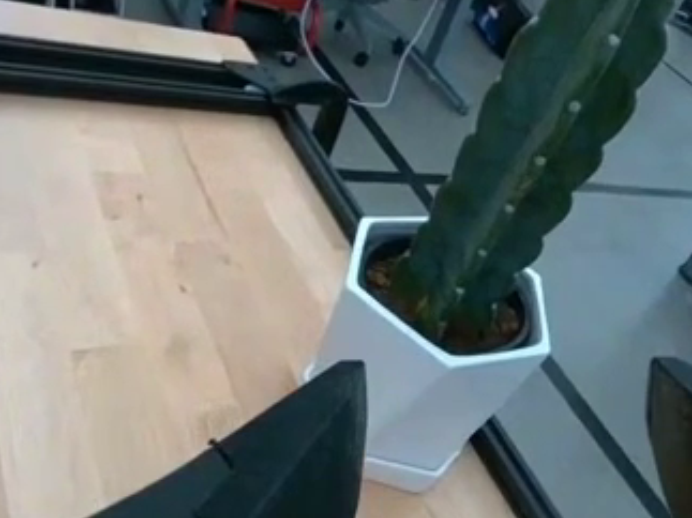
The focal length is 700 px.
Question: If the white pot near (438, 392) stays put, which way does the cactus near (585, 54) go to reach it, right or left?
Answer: left

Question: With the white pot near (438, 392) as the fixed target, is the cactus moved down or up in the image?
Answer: down

